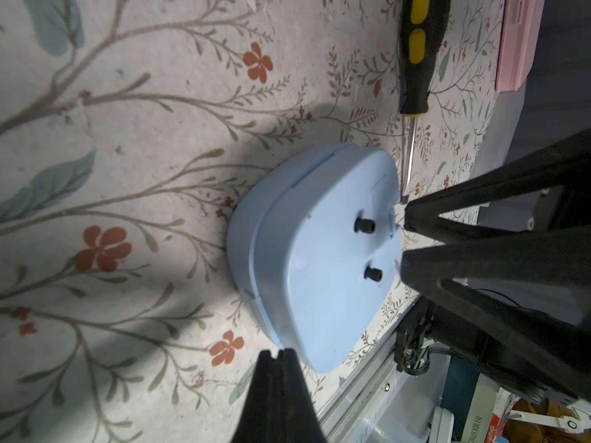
Is the screwdriver @ [414, 58] more distant from the camera than 11 centimeters? Write 1 for yes and 0 for no.

1

Is the point at [482, 43] set back farther from the camera than the point at [35, 122]? Write 1 for yes and 0 for no.

1

Camera-to-point at [379, 343] range? I need it in cm. Number only.

27

